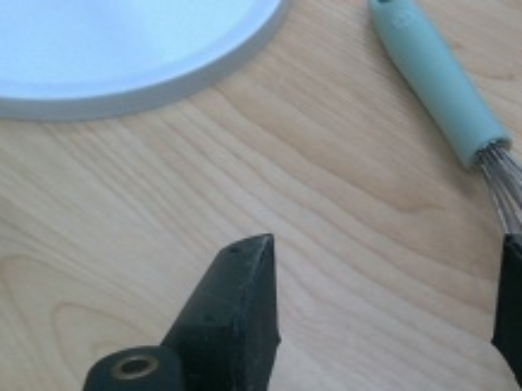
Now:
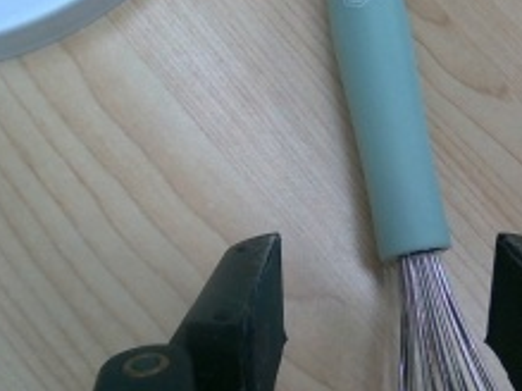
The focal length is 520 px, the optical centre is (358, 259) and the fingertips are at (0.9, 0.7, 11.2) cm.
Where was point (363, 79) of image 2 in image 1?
[421, 63]
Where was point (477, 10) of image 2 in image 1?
[477, 38]
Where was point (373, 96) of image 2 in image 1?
[431, 69]
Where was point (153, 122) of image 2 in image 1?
[281, 120]
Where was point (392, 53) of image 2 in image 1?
[435, 44]
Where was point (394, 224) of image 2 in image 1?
[463, 132]
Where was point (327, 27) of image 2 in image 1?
[383, 58]
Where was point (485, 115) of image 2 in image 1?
[503, 90]
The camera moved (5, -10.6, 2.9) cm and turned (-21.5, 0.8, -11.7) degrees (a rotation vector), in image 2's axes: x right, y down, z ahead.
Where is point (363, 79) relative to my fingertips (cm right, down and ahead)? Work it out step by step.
Match in image 1: (421, 63)
Lens distortion: small
With the camera's turn undone = (421, 63) rotated by (21.5, -0.8, 11.7) degrees = (500, -186)
Shift in y = -186 − 79 = -265 px
Pixels from centre = -186 − 259 = -445 px
Depth = (focal length × move down − pixels from centre × move ahead) / shift = (520 × (-10.6) − (-445) × 2.9) / (-265) = (-5512 − (-1290.5)) / (-265) = -4221.5 / (-265) = 15.9 cm
Right of the camera = (x − centre x) × depth / focal length = (363 − 358) × 15.9 / 520 = 0.2 cm
Down from the camera = (y − centre y) × depth / focal length = (79 − 259) × 15.9 / 520 = -5.5 cm
Offset = (right, down, depth) − fingertips = (0.2, -5.5, 15.9) − (0.9, 0.7, 11.2) = (-0.7, -6.2, 4.7) cm
Between the fingers? no
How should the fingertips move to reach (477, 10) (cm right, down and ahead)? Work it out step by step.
Match in image 1: (477, 38)
Lens distortion: small
With the camera's turn undone = (477, 38) rotated by (21.5, -0.8, 11.7) degrees = (578, -208)
Shift in y = -208 − 10 = -218 px
Pixels from centre = -208 − 259 = -467 px
Depth = (focal length × move down − pixels from centre × move ahead) / shift = (520 × (-10.6) − (-467) × 2.9) / (-218) = (-5512 − (-1354.3)) / (-218) = -4157.7 / (-218) = 19.1 cm
Right of the camera = (x − centre x) × depth / focal length = (477 − 358) × 19.1 / 520 = 4.4 cm
Down from the camera = (y − centre y) × depth / focal length = (10 − 259) × 19.1 / 520 = -9.1 cm
Offset = (right, down, depth) − fingertips = (4.4, -9.1, 19.1) − (0.9, 0.7, 11.2) = (3.5, -9.8, 7.9) cm
Between the fingers? no
